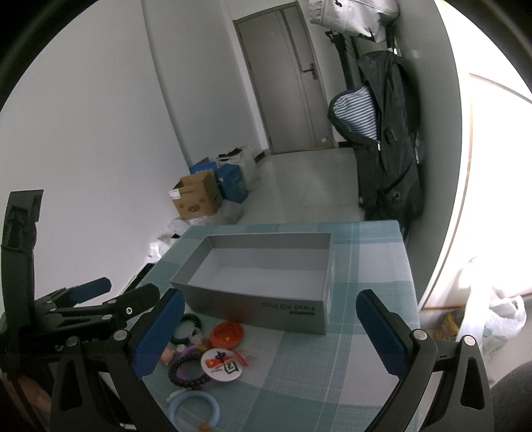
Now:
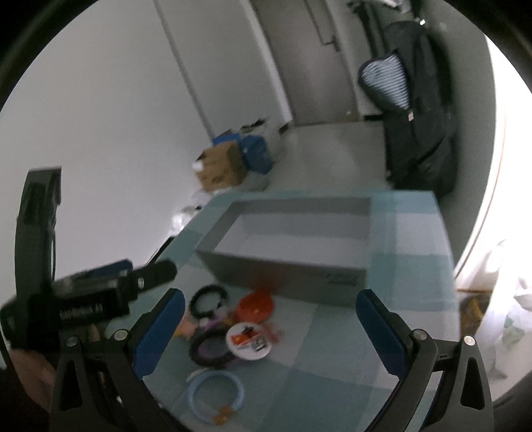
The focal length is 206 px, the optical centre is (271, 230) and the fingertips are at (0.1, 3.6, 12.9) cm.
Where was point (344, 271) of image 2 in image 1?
[306, 302]
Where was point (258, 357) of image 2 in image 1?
[230, 379]
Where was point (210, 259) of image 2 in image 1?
[185, 290]
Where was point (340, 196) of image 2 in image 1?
[303, 233]
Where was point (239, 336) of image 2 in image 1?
[212, 360]
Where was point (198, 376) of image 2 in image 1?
[178, 396]
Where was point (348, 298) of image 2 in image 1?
[310, 326]
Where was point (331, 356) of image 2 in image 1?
[297, 377]
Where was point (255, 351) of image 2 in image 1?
[227, 373]
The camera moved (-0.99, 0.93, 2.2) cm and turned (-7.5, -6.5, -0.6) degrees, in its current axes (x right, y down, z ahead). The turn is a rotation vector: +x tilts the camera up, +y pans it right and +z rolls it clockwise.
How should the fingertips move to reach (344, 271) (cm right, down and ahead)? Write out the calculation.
In image 1: (306, 302)
Lens distortion: too large to triangulate
Depth ≈ 14.4 cm
Right of the camera ≈ 5.5 cm
Down from the camera ≈ 3.1 cm
Offset = (right, down, depth) − fingertips = (5.5, 3.1, 14.4) − (0.1, 3.6, 12.9) = (5.4, -0.5, 1.5) cm
Is that point where the fingertips would close? no
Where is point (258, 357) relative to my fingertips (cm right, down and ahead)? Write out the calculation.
In image 1: (230, 379)
Lens distortion: too large to triangulate
Depth ≈ 15.4 cm
Right of the camera ≈ -1.1 cm
Down from the camera ≈ 11.0 cm
Offset = (right, down, depth) − fingertips = (-1.1, 11.0, 15.4) − (0.1, 3.6, 12.9) = (-1.2, 7.4, 2.5) cm
Is that point where the fingertips would close? no
